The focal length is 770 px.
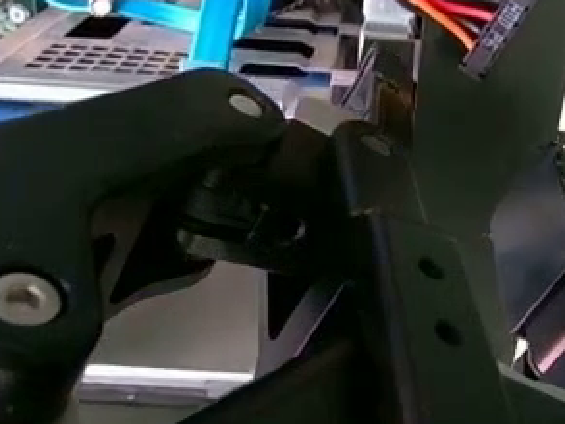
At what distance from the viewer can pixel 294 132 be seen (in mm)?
122

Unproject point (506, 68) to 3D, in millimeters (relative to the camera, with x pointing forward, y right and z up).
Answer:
(170, 52, 33)

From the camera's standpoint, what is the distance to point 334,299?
9.8cm

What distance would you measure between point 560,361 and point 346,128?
51 millimetres

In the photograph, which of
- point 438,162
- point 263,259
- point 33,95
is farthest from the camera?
point 33,95

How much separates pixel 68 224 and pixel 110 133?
1.8cm

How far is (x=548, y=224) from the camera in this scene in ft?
0.444

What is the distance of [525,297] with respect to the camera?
0.133 m

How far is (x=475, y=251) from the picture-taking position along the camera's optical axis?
0.193 m

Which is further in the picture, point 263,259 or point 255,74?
point 255,74

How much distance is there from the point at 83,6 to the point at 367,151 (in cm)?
19.3

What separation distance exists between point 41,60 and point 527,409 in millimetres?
190

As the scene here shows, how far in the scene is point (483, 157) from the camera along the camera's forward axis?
0.182 metres

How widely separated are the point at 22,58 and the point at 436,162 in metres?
0.128

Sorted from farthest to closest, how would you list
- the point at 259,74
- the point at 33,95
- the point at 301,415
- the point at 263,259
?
the point at 259,74 > the point at 33,95 > the point at 263,259 > the point at 301,415

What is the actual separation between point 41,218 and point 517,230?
9.6 centimetres

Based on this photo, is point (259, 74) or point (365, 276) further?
point (259, 74)

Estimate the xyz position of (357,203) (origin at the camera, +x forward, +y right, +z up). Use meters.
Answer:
(0.104, 0.010, 0.001)

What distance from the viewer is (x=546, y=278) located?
0.128m

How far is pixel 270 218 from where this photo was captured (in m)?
0.114

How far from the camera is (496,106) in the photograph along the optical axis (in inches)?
6.90

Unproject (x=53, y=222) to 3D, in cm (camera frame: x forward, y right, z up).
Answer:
(8.0, -2.2, -0.1)

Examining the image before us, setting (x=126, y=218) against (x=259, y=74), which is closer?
(x=126, y=218)
